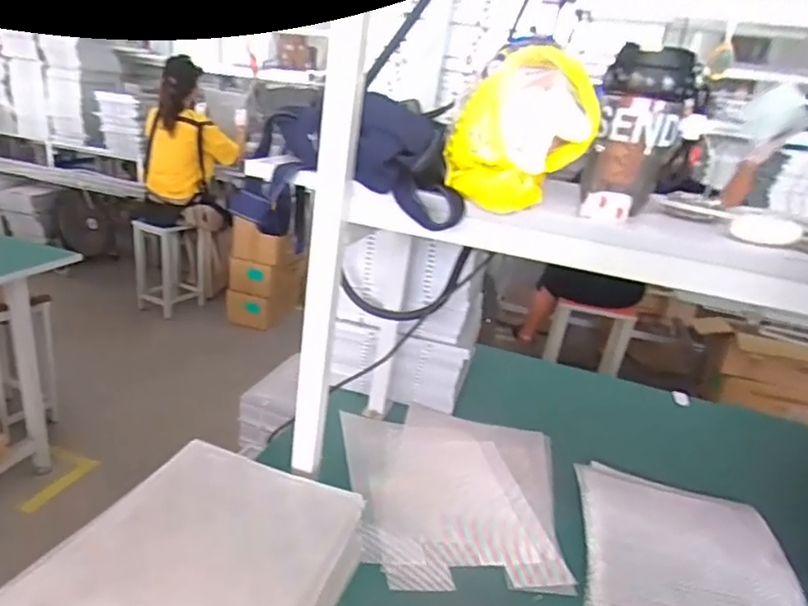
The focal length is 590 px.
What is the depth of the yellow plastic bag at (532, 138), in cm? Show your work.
Endpoints: (576, 58), (468, 201)
Real span ≈ 17.5 cm
Span in pixels = √((576 − 468)² + (201 − 58)²) = 179 px
Distance = focal length × real span ÷ span in pixels = 590 × 17.5 ÷ 179 = 57.7 cm
